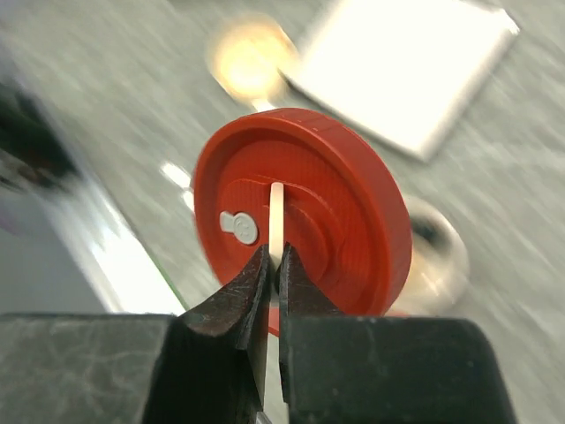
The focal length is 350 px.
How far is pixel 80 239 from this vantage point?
0.512m

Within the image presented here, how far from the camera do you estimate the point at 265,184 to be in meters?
0.152

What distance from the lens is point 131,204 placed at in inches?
19.99

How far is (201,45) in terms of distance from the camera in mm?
530

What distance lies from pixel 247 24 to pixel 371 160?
473 mm

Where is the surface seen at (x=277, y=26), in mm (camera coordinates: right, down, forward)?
(-17, -270, 510)

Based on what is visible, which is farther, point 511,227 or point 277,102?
point 277,102

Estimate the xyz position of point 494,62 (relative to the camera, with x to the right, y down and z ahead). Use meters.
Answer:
(0.267, -0.191, 0.445)

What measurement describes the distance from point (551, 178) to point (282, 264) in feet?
1.426

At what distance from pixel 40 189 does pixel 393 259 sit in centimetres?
59.3

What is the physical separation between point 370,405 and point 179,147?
20.42 inches

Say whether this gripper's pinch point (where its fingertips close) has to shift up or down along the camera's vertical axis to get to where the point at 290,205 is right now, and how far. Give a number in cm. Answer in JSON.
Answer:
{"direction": "up", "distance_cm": 2.0}

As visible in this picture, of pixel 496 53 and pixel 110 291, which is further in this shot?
pixel 110 291

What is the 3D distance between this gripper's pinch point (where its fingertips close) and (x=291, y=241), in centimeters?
1.2

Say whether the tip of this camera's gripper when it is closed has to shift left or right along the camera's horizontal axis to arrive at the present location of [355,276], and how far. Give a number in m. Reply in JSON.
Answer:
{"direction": "right", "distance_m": 0.034}

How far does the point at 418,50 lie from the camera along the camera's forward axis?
0.452m

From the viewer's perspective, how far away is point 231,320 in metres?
0.072

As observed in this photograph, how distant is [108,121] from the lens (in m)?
0.539

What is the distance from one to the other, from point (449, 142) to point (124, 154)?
0.462m

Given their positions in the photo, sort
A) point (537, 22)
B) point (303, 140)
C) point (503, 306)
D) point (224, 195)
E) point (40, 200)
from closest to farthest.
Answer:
point (303, 140) < point (224, 195) < point (503, 306) < point (537, 22) < point (40, 200)

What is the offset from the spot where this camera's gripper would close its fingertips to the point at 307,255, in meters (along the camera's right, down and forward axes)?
(0.014, 0.002, 0.008)

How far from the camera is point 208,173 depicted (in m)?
0.165

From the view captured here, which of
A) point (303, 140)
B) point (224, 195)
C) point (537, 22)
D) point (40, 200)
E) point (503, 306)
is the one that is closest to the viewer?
point (303, 140)

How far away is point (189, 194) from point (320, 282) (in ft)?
1.220

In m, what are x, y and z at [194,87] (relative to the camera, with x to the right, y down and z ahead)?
(-0.142, -0.185, 0.520)

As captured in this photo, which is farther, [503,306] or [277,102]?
[277,102]

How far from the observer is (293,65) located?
47.0cm
